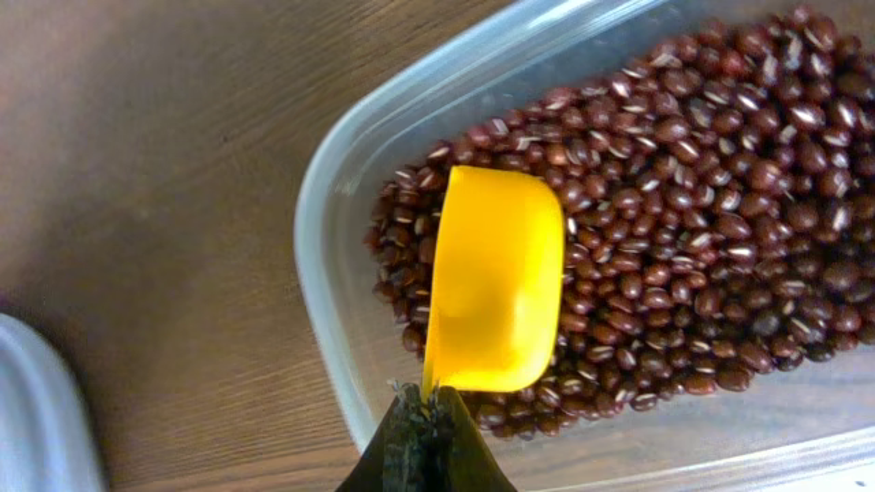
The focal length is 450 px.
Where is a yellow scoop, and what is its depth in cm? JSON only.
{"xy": [496, 282], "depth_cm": 10.6}
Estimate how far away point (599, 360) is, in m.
0.131
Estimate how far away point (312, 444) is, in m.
0.200
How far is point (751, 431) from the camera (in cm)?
14.8
